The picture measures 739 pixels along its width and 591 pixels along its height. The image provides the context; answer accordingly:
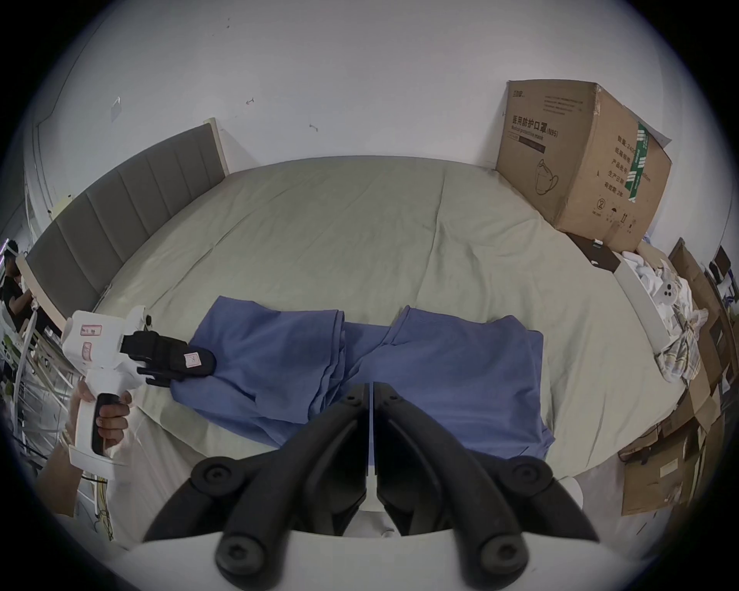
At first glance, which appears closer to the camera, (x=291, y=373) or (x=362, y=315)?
(x=291, y=373)

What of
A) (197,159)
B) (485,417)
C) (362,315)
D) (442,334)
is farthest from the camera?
(197,159)

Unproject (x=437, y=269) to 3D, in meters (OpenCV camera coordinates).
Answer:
(0.115, -0.045, 0.355)

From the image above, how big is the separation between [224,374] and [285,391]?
8.6 cm

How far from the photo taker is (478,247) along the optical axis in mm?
397

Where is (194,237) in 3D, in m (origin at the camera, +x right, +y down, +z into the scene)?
(-0.499, -0.167, 0.481)

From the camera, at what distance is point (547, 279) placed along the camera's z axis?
339mm

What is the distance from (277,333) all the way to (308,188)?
544mm

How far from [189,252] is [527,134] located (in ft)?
3.946

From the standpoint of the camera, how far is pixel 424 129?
813mm

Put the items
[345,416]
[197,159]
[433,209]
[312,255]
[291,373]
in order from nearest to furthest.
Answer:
1. [345,416]
2. [291,373]
3. [312,255]
4. [433,209]
5. [197,159]

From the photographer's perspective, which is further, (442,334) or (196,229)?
(196,229)

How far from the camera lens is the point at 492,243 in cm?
41.0

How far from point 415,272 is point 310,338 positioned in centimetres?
19.8

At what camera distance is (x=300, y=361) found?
22.8cm

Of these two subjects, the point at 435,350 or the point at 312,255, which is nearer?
the point at 435,350

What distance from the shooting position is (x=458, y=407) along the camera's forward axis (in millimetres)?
182

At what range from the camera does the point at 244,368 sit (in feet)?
0.727

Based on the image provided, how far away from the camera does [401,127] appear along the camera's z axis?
32.35 inches

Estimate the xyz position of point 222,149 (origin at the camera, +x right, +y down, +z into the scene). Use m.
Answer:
(-0.849, -0.848, 0.887)

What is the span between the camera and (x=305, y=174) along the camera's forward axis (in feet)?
2.432

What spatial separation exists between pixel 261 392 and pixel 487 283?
36.0 centimetres

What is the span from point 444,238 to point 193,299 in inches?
19.92
